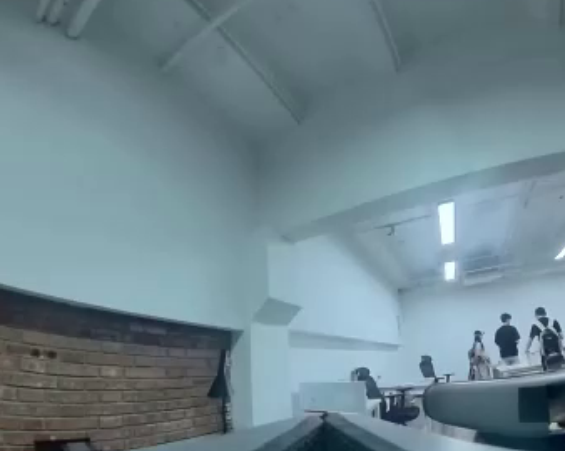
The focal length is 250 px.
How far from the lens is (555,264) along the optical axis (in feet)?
11.282

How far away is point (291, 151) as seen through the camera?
2.243 m

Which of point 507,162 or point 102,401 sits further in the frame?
point 507,162

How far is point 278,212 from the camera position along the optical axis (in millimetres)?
2021

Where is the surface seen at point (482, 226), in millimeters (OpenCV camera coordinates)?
(3342, -156, 3560)

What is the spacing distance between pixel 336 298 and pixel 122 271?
2395mm

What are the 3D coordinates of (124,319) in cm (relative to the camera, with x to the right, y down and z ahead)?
(-83.1, 44.1, 115.9)

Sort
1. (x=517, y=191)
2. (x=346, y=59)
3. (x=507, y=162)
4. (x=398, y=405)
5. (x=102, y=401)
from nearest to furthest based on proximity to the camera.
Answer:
(x=102, y=401) < (x=507, y=162) < (x=346, y=59) < (x=398, y=405) < (x=517, y=191)

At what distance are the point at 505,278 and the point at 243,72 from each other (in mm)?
5838

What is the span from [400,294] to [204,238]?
4969mm

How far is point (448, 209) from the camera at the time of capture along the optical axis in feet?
8.991

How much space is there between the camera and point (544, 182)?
8.220ft

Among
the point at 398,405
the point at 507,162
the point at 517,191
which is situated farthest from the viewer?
the point at 517,191

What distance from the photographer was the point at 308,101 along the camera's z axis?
2358 mm

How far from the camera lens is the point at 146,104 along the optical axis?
1563 mm

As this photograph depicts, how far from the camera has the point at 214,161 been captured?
1964mm

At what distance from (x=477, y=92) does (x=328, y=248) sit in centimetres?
228.3

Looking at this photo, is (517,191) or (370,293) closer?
(517,191)

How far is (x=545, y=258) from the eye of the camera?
3.654m

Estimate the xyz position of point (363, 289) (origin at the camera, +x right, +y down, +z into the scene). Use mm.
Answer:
(1308, 1014, 3838)

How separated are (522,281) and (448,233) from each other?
2.854 meters

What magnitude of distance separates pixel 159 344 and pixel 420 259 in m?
4.739

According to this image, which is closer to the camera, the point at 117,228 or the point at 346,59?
the point at 117,228
